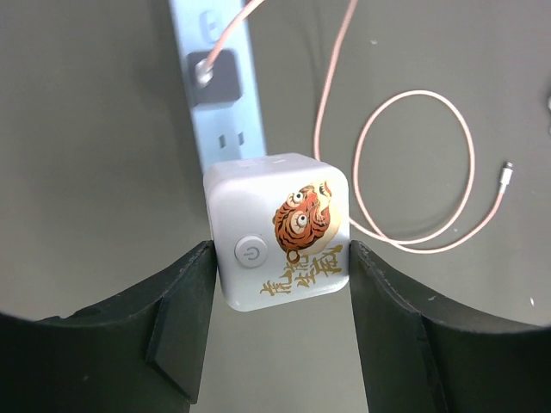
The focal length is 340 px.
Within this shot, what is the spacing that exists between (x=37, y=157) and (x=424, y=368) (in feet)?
0.829

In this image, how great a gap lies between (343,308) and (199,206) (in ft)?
0.516

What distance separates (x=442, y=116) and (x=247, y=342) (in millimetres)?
260

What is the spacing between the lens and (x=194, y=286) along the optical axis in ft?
0.367

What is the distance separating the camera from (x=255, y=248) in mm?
129

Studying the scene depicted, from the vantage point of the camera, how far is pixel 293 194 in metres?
0.128

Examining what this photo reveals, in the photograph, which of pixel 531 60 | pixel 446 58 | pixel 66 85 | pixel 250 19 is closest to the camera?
pixel 66 85

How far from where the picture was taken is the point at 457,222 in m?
0.321

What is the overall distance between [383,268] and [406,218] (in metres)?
0.212

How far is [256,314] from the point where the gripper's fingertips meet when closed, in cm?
15.0

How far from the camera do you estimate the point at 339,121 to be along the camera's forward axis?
0.894 ft

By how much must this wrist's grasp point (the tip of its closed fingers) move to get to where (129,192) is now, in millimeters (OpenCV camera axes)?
(-108, -30, 90)

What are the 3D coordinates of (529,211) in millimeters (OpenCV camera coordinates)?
(259, 4, 344)

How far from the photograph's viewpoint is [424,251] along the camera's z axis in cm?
31.4

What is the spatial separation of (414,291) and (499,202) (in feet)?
0.993

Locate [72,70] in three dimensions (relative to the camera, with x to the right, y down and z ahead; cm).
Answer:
(-13.5, -8.9, 21.8)

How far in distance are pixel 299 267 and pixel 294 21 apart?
0.652ft

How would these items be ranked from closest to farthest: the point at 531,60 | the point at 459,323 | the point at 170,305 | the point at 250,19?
1. the point at 459,323
2. the point at 170,305
3. the point at 250,19
4. the point at 531,60

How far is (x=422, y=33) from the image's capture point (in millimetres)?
279

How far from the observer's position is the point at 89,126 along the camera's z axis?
0.740 feet

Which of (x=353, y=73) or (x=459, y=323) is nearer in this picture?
(x=459, y=323)

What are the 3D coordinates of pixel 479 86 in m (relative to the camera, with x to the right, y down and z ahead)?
(0.182, -0.110, 0.303)

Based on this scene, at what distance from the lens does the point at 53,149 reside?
0.222m

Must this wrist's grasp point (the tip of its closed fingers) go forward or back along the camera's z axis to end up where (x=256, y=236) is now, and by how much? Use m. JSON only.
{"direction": "back", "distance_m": 0.021}

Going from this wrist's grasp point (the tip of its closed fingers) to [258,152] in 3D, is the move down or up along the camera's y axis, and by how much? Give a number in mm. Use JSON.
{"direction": "up", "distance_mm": 57}

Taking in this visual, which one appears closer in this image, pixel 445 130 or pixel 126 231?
pixel 126 231

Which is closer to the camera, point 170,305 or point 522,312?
point 170,305
